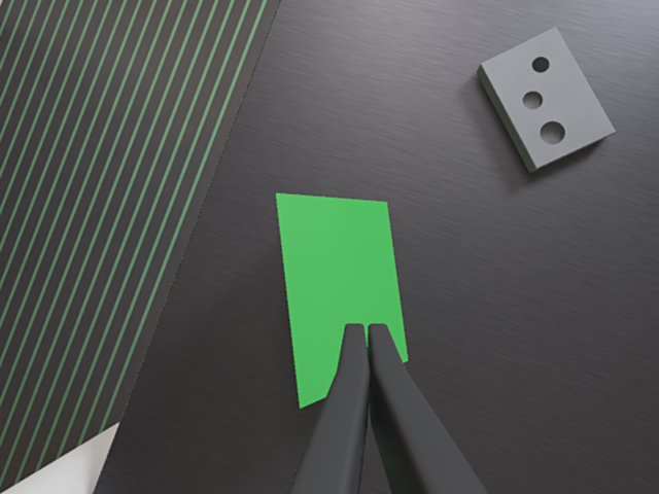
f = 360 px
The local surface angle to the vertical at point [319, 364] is 40 deg.
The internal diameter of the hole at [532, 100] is 0.013m.
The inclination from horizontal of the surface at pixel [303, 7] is 0 deg.
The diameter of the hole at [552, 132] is 0.016m.
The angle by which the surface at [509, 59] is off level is 0 deg.
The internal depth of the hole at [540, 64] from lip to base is 0.008m.
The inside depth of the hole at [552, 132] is 0.006m.
